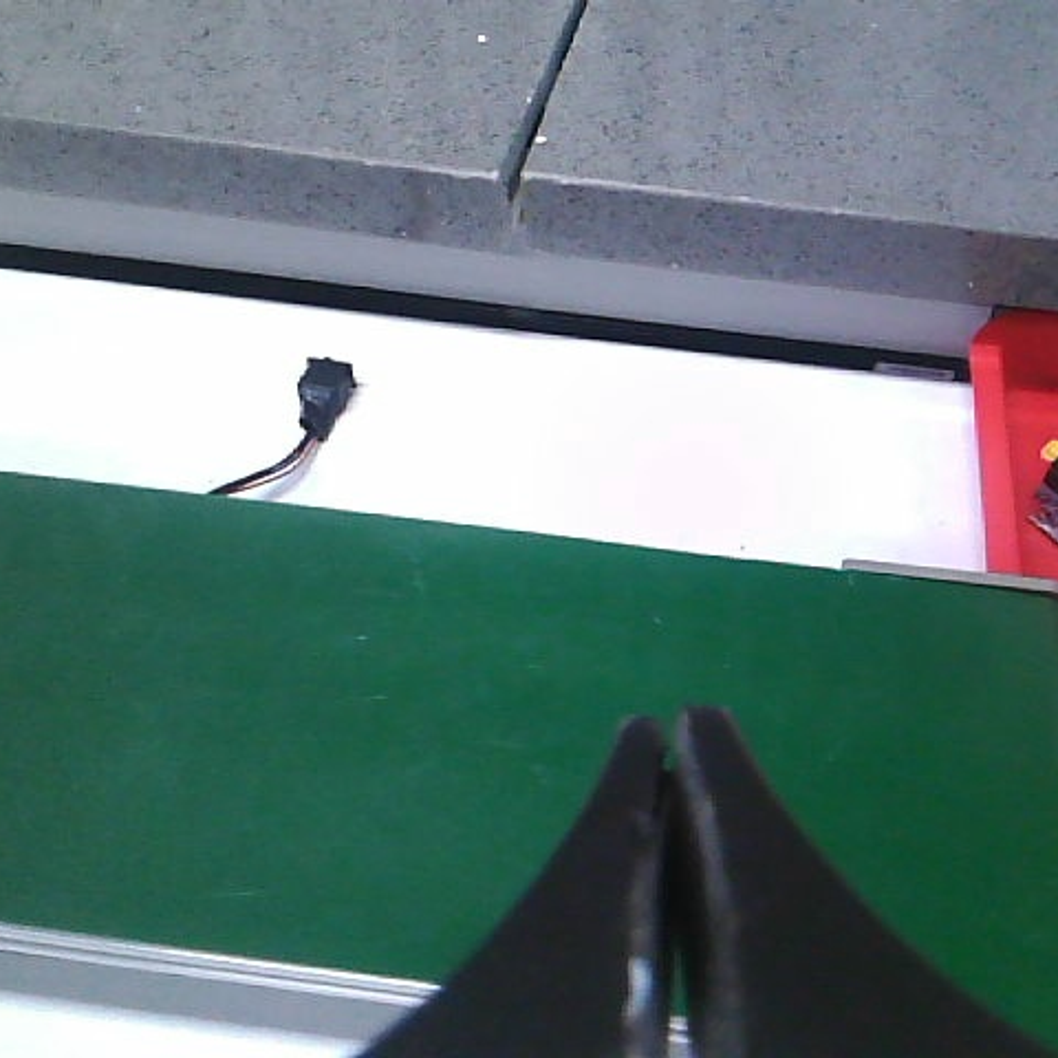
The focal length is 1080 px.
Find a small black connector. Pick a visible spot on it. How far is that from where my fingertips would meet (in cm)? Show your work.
Where the fingertips would meet: pixel (691, 801), depth: about 11.7 cm
Small black connector: pixel (325, 386), depth: about 49.1 cm
Ahead = object depth - fingertip depth = 49.1 - 11.7 = 37.4 cm
Right of the fingertips: about -15.6 cm
Down from the fingertips: about -8.5 cm
Total distance = sqrt(ahead^2 + right^2 + down^2) = sqrt(37.4^2 + (-15.6)^2 + (-8.5)^2) = 41.4 cm
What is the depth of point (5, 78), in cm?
49.0
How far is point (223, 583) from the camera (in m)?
0.355
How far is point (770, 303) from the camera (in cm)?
51.6
